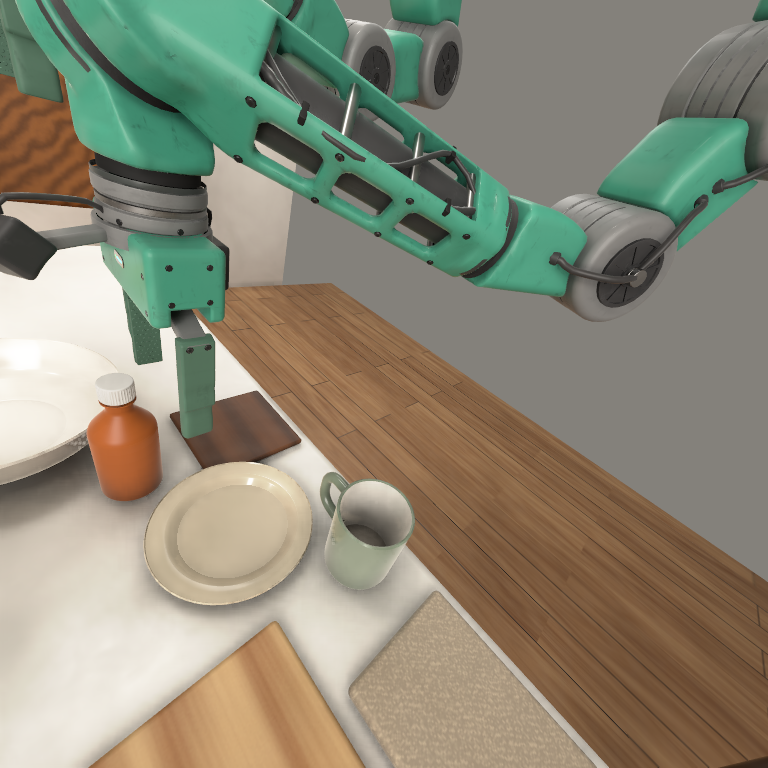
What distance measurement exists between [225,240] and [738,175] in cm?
250.7

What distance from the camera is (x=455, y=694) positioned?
10.89 inches

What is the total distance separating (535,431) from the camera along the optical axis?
2.04m

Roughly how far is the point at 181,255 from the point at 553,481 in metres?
1.88

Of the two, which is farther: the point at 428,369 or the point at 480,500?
the point at 428,369

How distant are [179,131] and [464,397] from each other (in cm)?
203.7

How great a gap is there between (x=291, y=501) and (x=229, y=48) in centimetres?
35.9

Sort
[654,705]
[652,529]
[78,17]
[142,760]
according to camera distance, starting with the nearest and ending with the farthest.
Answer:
[78,17]
[142,760]
[654,705]
[652,529]

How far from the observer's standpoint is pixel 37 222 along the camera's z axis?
1.62 metres

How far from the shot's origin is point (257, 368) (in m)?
1.79

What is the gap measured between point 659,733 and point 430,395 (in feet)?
4.90

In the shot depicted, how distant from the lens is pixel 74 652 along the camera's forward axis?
244mm

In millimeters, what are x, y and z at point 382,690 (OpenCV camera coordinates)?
(-1, 237, 266)

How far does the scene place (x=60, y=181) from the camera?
0.90m

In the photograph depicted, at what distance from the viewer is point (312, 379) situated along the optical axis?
184.6 cm

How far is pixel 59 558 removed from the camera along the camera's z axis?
286mm

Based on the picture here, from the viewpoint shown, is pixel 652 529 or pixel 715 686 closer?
pixel 715 686

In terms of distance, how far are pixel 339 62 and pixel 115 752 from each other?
440mm

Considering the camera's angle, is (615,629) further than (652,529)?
No

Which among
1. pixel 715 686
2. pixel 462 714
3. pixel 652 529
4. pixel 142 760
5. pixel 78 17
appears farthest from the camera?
pixel 652 529

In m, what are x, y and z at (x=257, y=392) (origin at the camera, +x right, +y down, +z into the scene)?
(-0.187, 0.013, 0.508)

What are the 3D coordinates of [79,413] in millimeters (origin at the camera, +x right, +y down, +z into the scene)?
(-346, 34, 391)

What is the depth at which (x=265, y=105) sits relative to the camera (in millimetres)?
185
